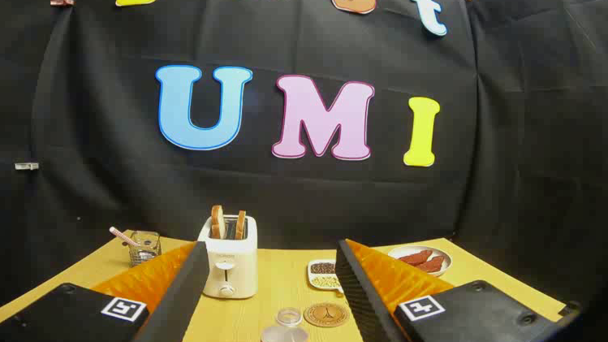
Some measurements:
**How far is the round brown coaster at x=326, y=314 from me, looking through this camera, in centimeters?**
45.8 centimeters from the camera.

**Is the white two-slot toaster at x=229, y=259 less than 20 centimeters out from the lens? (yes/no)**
No

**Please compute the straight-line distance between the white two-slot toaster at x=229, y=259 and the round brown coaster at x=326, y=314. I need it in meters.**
Just about 0.231 meters.

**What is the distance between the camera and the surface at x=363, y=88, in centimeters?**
The surface at x=363, y=88 sits about 87.7 centimeters away.

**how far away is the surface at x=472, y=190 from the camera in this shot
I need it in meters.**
It's roughly 1.099 meters from the lens.

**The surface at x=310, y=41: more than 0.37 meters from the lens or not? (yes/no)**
Yes

